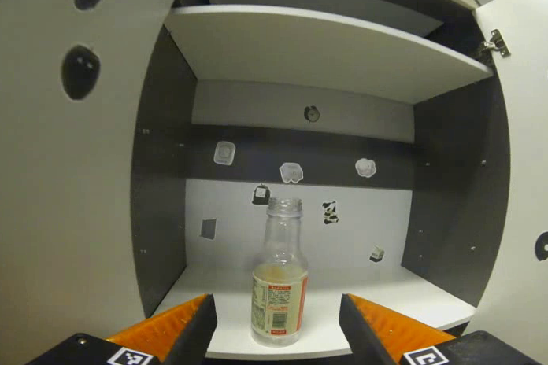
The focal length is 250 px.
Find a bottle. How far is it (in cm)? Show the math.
Location: (280, 263)
Endpoints: (253, 271), (307, 272)
Size in the image = √((307 − 253)² + (272 − 271)²) = 54 px
Real size ≈ 5.5 cm
Distance from the camera = focal length × real size / size in the image = 250 × 5.5 / 54 = 25.5 cm
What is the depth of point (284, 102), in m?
0.468
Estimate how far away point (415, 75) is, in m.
0.338
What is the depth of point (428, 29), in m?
0.351
